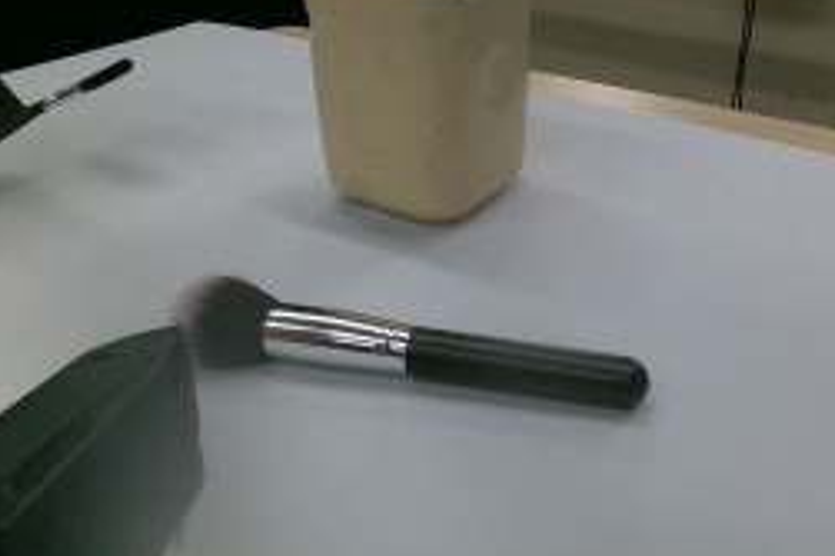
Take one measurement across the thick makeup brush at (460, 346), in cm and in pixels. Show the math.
Actual size ≈ 16.4 cm
Edges: (176, 318), (640, 365)
Apparent size = √((640 − 176)² + (365 − 318)²) = 466 px
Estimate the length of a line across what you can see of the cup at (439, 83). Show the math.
Actual size ≈ 9.7 cm
Edges: (317, 83), (527, 83)
Apparent size = 527 − 317 = 210 px
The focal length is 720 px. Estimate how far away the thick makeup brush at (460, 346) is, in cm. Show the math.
Depth = focal length × actual size / apparent size = 720 × 16.4 / 466 = 25.3 cm
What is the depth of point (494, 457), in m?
0.223
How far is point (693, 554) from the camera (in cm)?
19.5
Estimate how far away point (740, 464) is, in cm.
22.0
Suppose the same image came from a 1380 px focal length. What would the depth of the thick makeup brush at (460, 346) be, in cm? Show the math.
Depth = focal length × actual size / apparent size = 1380 × 16.4 / 466 = 48.6 cm
